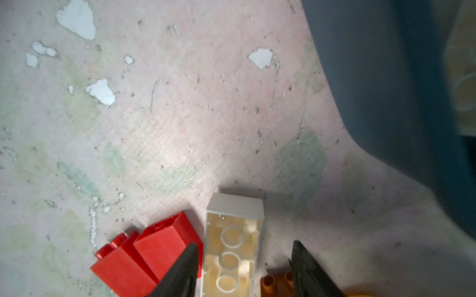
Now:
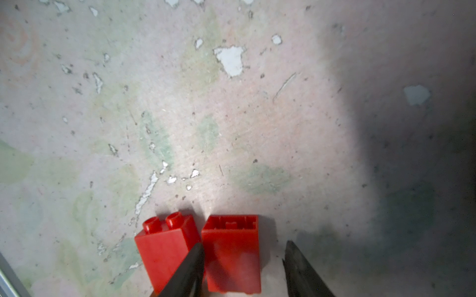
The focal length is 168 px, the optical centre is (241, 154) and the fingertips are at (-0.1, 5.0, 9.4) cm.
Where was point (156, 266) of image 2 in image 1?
[118, 283]
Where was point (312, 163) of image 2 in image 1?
[207, 150]
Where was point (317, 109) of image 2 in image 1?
[188, 103]
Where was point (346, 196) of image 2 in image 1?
[247, 166]
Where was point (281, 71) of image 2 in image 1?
[145, 84]
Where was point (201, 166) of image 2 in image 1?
[123, 188]
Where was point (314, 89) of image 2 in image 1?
[178, 88]
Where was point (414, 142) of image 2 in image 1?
[279, 98]
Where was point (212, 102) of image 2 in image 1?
[105, 132]
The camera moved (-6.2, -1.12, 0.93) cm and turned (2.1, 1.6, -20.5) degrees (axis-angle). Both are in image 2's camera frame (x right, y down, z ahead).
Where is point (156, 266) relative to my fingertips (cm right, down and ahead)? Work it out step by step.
Same point in image 1: (118, 283)
Lens distortion: small
Corrected for the turn = (118, 283) rotated by (-2.1, -1.6, 20.5) degrees = (67, 241)
Shift in x = 67 − 156 = -89 px
Pixels from centre = 67 − 241 = -174 px
Depth = (focal length × move right − pixels from centre × move ahead) ÷ shift = (168 × (-6.2) − (-174) × 0.93) ÷ (-89) = (-1041.6 − (-161.82)) ÷ (-89) = -879.78 ÷ (-89) = 9.9 cm
Right of the camera ≈ -5.1 cm
Down from the camera ≈ 6.1 cm
Offset = (right, down, depth) − fingertips = (-5.1, 6.1, 9.9) − (-0.1, 5.0, 9.4) = (-5.0, 1.1, 0.5) cm
Would the fingertips close on that exact spot? maybe
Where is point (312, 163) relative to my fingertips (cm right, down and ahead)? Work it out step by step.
Same point in image 1: (207, 150)
Lens distortion: small
Corrected for the turn = (207, 150) rotated by (-2.1, -1.6, 20.5) degrees = (205, 143)
Shift in x = 205 − 312 = -107 px
Pixels from centre = 205 − 241 = -36 px
Depth = (focal length × move right − pixels from centre × move ahead) ÷ shift = (168 × (-6.2) − (-36) × 0.93) ÷ (-107) = (-1041.6 − (-33.48)) ÷ (-107) = -1008.12 ÷ (-107) = 9.4 cm
Right of the camera = (x − centre x) × depth ÷ focal length = (312 − 241) × 9.4 ÷ 168 = 4.0 cm
Down from the camera = (y − centre y) × depth ÷ focal length = (163 − 154) × 9.4 ÷ 168 = 0.5 cm
Offset = (right, down, depth) − fingertips = (4.0, 0.5, 9.4) − (-0.1, 5.0, 9.4) = (4.1, -4.5, 0.0) cm
Would the fingertips close on that exact spot? no
